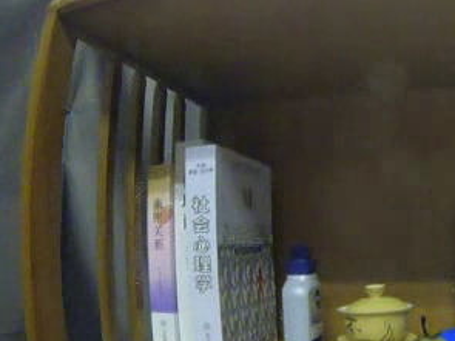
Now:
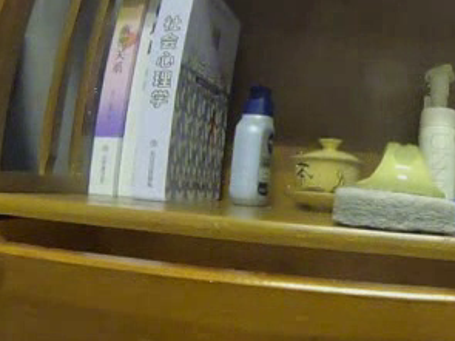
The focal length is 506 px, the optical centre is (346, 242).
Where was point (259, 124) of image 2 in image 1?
[304, 284]
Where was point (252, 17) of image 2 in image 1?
[279, 154]
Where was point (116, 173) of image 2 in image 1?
out of view
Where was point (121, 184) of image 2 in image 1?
out of view
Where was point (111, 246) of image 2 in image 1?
out of view
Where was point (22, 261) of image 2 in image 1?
out of view
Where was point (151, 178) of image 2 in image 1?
out of view
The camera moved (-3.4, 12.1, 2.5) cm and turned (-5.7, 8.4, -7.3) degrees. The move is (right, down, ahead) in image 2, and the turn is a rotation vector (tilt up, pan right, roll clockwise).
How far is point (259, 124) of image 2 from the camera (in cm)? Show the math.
Match in image 1: (304, 284)
Lens distortion: too large to triangulate
Depth by eye ≈ 49.3 cm
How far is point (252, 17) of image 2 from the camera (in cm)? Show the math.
Match in image 1: (279, 154)
Lens distortion: too large to triangulate
Depth by eye ≈ 60.9 cm
